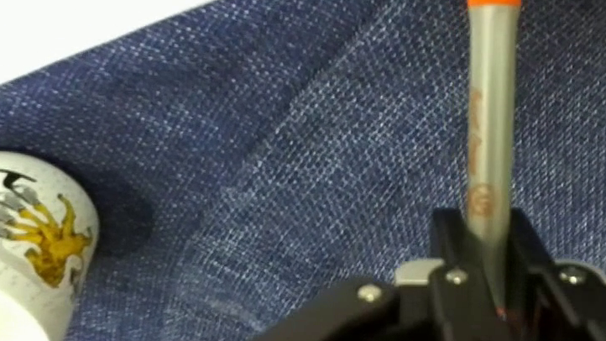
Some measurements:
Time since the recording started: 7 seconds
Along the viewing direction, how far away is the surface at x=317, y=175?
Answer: 0.284 m.
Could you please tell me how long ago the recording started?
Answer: 7 seconds
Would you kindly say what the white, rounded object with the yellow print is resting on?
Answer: The white, rounded object is on a dark blue, denim-like cloth.
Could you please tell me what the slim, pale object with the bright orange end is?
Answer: A marker or pen
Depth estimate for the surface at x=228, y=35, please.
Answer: 0.254 m.
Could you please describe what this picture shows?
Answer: A black gripper holds a pale marker or pen with an orange end above dark blue denim-like cloth, with a white rounded object bearing a yellow handprint-like design at the left.
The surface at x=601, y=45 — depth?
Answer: 0.253 m.
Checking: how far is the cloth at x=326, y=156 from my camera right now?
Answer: 0.277 m.
